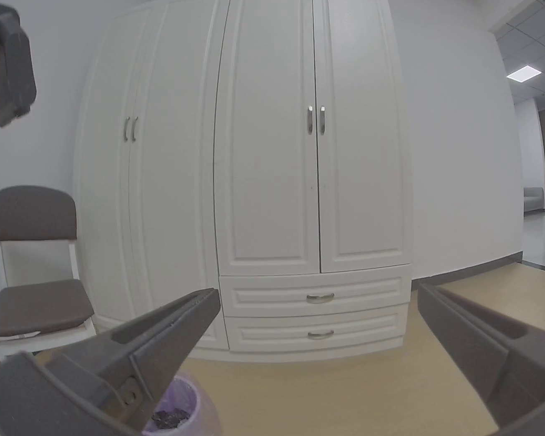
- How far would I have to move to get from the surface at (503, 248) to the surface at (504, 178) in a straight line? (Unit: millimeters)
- 645 mm
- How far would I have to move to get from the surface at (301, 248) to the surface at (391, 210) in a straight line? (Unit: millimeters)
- 392 mm
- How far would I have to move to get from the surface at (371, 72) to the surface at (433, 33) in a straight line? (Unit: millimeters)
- 1371 mm
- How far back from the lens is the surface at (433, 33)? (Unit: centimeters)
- 108.2 cm
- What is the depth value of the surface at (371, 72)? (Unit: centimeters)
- 71.3 cm
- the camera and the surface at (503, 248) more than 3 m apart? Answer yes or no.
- no
